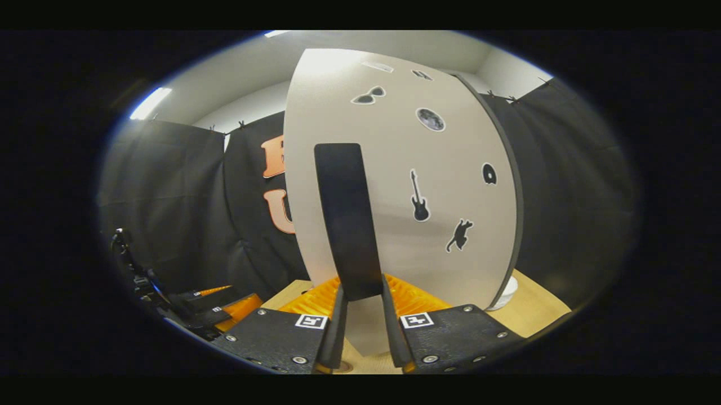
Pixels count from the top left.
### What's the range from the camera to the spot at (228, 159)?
About 65.2 centimetres.

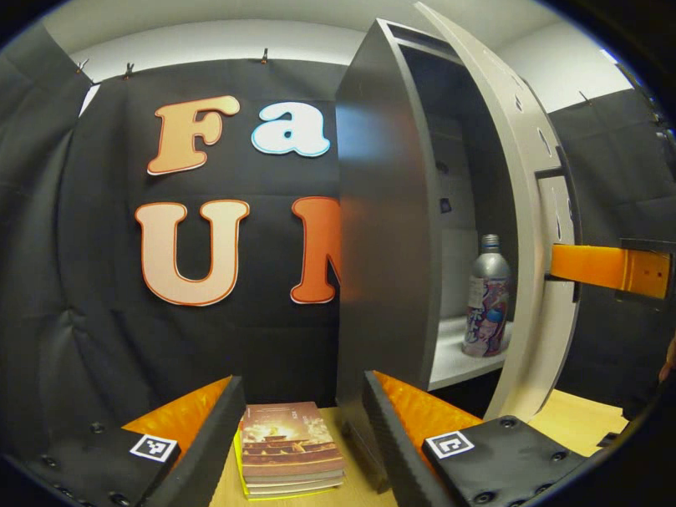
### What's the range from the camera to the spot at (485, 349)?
About 32.0 centimetres.

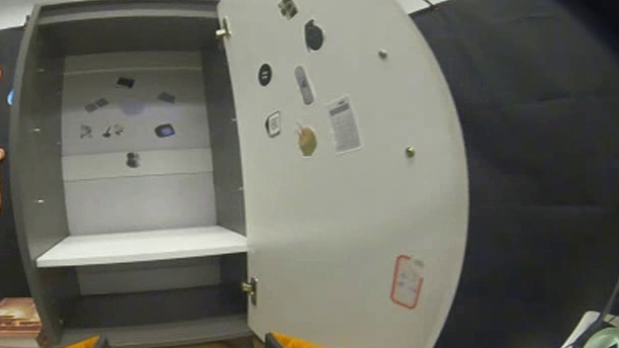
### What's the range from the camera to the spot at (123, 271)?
About 73.9 centimetres.

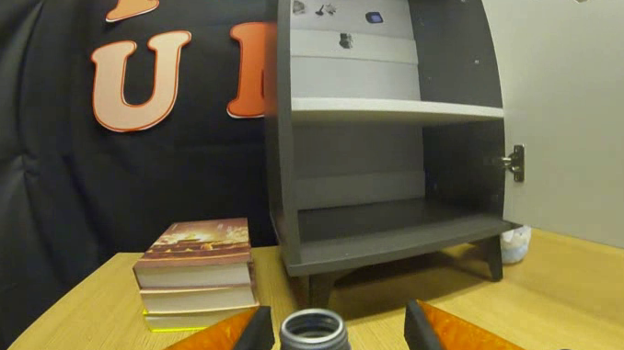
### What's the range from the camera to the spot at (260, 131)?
About 69.0 centimetres.

